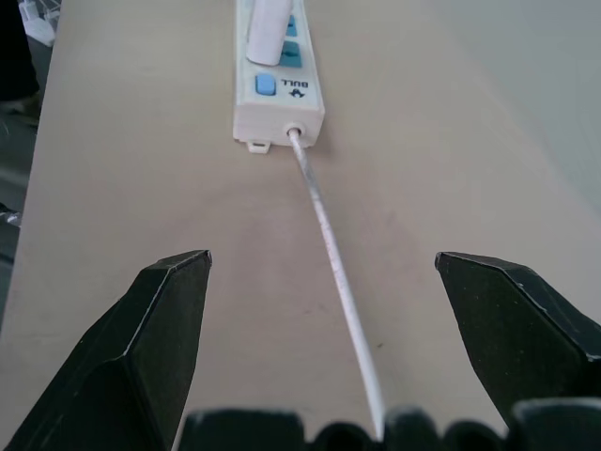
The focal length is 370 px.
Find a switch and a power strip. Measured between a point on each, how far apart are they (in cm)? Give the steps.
Switch: pixel (264, 80), depth: about 23.4 cm
Power strip: pixel (278, 98), depth: about 22.9 cm
Offset in the image plane: about 1.6 cm
Depth offset = 23.4 - 22.9 = 0.5 cm
Straight-line distance = sqrt(offset in the image plane^2 + depth offset^2) = sqrt(1.6^2 + 0.5^2) = 1.7 cm
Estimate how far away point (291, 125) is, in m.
0.24
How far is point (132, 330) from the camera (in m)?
0.06
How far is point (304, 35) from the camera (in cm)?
28.0
